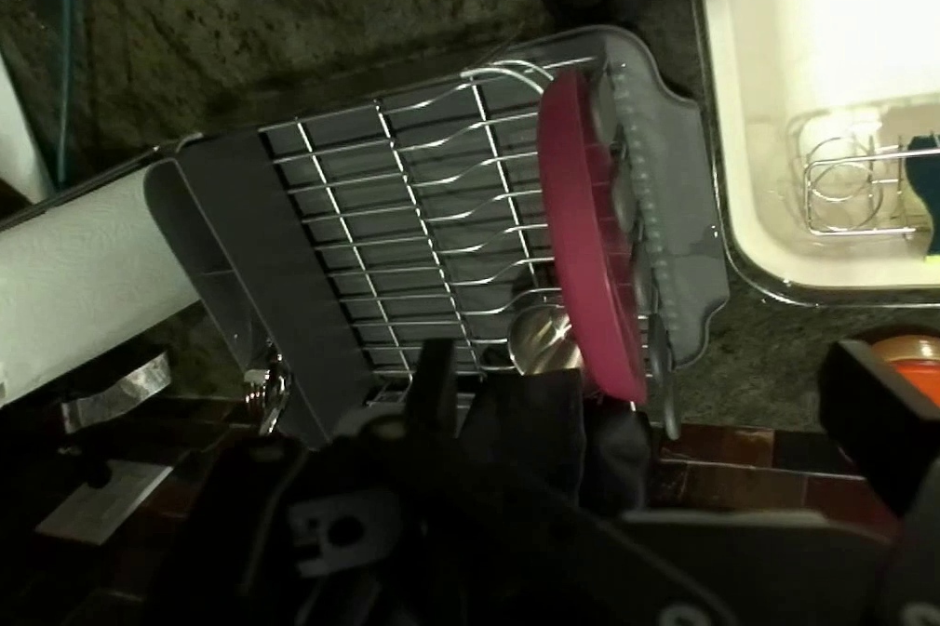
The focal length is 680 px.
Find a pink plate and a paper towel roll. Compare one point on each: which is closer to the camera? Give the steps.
Pink plate: at (591, 247), depth ≈ 29.2 cm
Paper towel roll: at (37, 299), depth ≈ 56.3 cm
Depths: 29.2 < 56.3
Answer: pink plate
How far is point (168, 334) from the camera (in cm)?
91.6
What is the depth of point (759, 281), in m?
0.577
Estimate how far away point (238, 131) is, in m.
0.589
